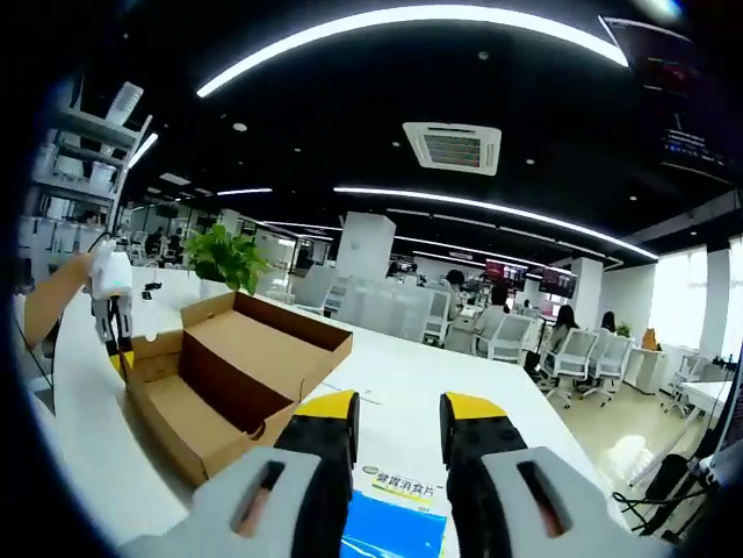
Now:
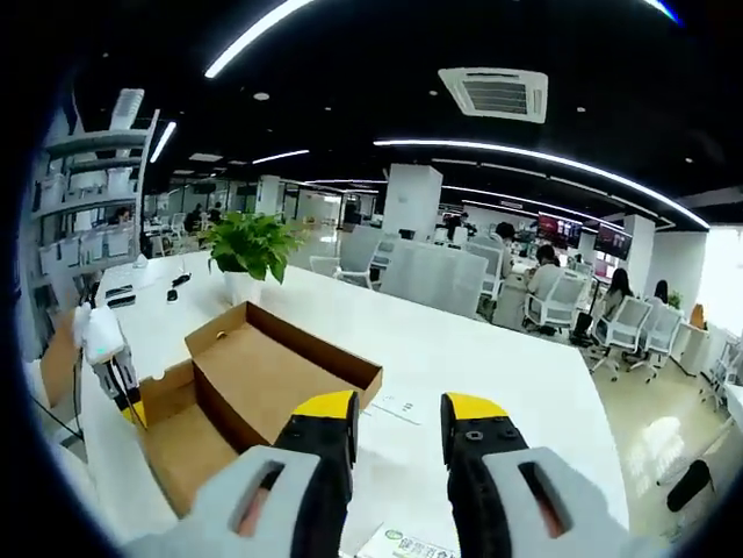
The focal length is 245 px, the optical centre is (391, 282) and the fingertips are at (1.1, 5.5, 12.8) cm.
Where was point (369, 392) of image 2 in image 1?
[338, 354]
